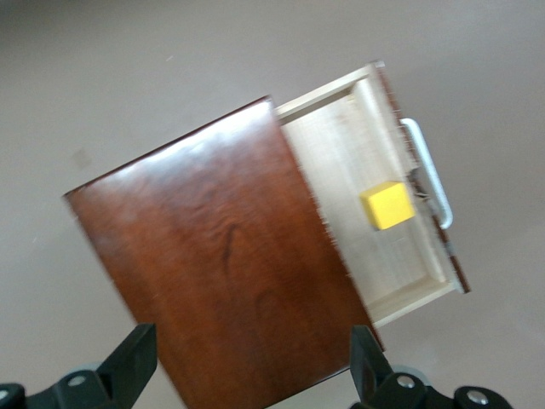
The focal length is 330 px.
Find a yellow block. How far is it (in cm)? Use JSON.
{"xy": [387, 204], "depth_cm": 43.3}
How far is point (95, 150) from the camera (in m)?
0.565
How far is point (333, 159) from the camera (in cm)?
47.0
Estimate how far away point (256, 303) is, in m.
0.395
